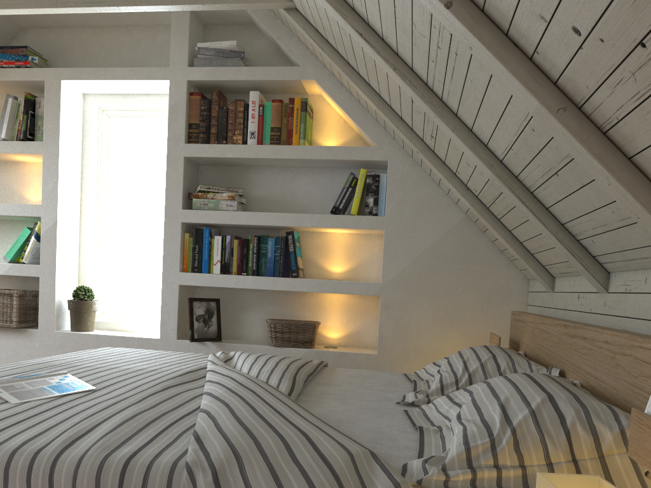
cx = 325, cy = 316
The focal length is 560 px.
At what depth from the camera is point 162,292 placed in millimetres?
2900

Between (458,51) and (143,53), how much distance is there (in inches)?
94.6

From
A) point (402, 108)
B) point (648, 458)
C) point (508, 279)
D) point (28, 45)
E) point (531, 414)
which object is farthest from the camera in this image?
point (28, 45)

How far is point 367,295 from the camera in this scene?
294 cm

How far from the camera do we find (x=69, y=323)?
3.13m

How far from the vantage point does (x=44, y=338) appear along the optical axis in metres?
3.01

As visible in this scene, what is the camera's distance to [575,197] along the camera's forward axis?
1323 millimetres

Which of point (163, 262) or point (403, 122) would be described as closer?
point (403, 122)

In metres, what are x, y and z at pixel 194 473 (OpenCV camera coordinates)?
(-0.22, 0.26, 0.92)

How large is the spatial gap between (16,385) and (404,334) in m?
1.76

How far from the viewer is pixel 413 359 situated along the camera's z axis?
2.72 meters

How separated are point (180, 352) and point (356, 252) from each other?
108 centimetres

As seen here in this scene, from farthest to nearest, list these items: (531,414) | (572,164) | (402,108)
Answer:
(402,108) > (572,164) > (531,414)

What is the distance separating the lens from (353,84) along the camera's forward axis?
2.24 meters

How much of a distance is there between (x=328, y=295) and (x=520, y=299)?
964 mm

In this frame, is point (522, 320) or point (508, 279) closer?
point (522, 320)

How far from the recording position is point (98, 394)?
141 cm

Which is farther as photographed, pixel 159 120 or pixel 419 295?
pixel 159 120

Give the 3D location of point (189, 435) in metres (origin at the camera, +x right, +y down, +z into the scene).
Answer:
(-0.28, 0.24, 1.14)

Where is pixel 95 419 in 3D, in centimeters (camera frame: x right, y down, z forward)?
(-48, 21, 117)

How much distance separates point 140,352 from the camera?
230 cm

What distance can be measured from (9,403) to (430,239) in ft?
6.36

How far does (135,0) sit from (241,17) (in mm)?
734
